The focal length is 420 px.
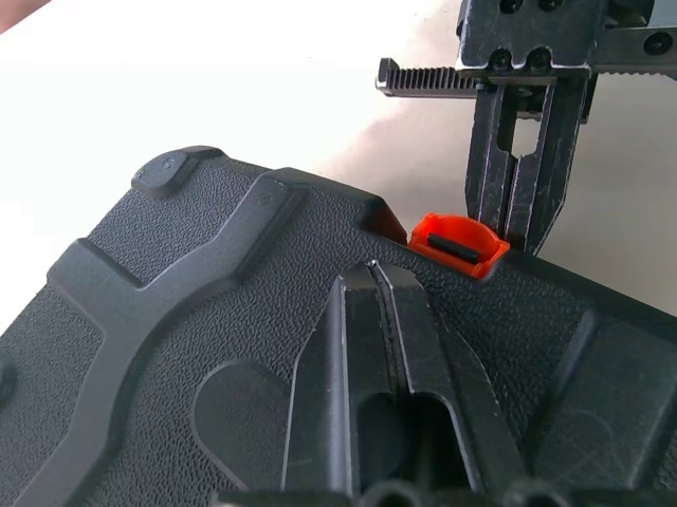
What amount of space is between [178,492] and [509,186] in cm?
12.3

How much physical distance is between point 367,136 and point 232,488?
0.526ft

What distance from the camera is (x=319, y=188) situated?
127mm

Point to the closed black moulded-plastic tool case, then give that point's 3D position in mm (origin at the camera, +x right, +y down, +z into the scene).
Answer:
(190, 350), at (-40, 26, 114)

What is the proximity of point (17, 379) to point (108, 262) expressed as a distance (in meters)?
0.047

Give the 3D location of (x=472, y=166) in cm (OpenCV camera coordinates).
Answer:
(4.3, -2.8, 13.2)

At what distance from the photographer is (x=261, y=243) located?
12.1cm

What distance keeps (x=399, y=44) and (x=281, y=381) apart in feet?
0.650

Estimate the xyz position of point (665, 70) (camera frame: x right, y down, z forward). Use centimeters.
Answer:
(8.3, -4.7, 10.4)

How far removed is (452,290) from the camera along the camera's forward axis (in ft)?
0.333

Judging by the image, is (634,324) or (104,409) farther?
(104,409)

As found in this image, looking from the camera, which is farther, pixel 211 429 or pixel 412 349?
pixel 211 429

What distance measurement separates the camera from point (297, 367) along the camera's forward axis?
0.226 feet

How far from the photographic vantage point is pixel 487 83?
0.124m

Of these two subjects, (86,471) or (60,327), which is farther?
(60,327)

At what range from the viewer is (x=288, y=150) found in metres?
0.217

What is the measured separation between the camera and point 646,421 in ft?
0.255

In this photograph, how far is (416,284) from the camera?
0.278 feet
